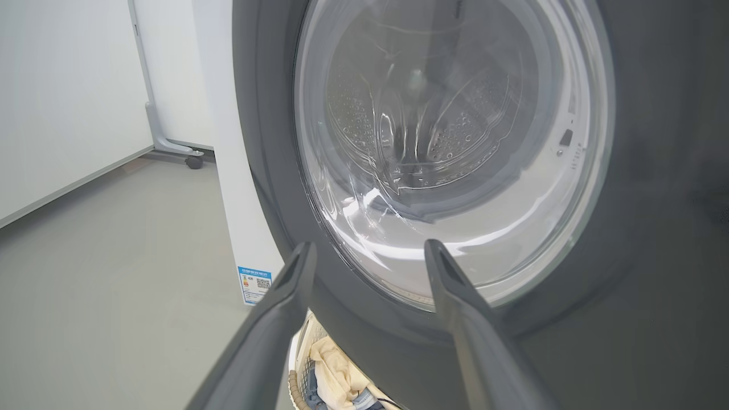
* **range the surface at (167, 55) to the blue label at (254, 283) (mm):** 902
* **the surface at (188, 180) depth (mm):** 1015
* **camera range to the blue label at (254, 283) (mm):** 548
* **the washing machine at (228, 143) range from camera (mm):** 392
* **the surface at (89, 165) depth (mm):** 822
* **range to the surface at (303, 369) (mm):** 411
